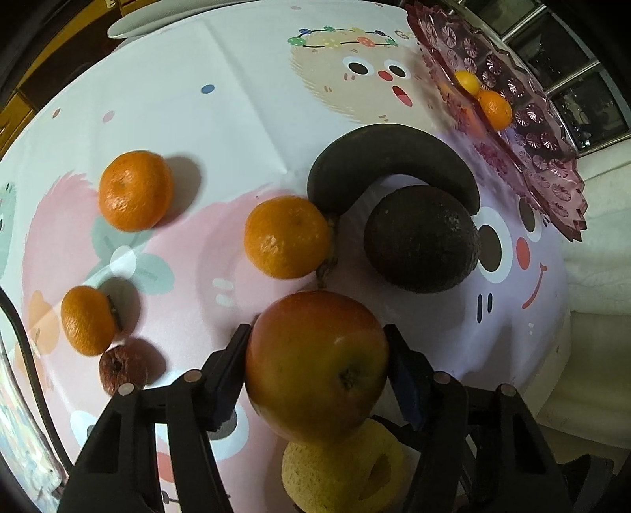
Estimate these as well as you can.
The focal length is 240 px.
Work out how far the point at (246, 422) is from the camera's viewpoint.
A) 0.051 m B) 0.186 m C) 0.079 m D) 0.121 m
D) 0.121 m
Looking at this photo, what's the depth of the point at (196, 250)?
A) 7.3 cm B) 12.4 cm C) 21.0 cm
B) 12.4 cm
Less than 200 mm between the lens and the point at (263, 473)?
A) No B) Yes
B) Yes
